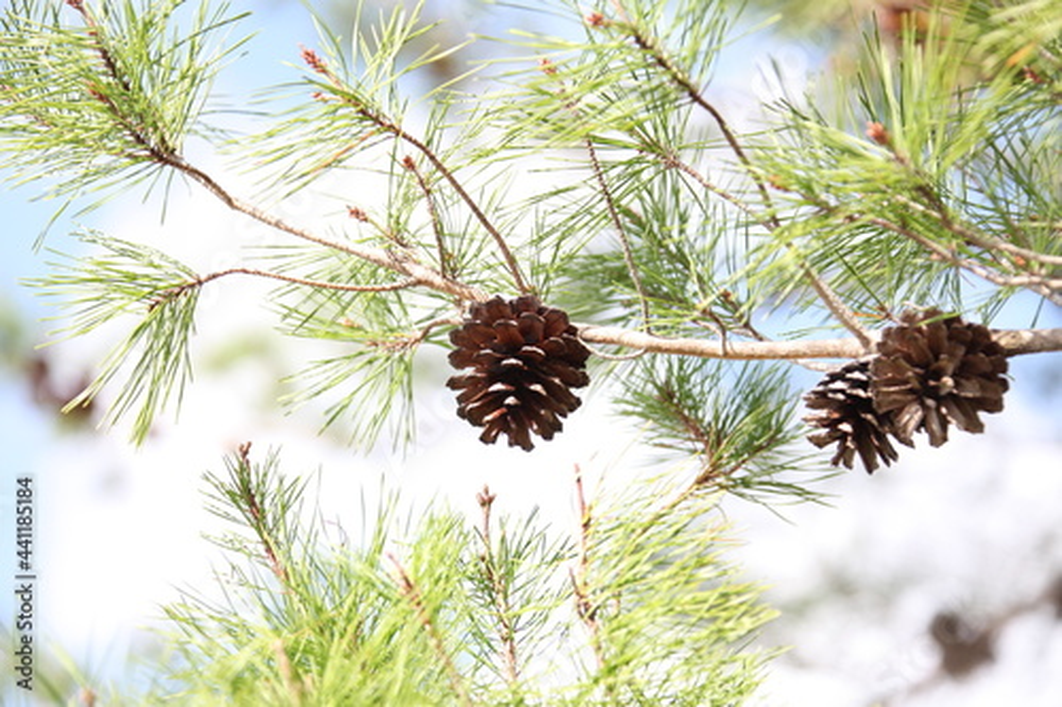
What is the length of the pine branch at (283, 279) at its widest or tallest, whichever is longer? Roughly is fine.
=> ~9 cm
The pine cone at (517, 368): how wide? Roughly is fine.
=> ~5 cm
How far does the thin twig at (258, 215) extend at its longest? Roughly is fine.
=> ~14 cm
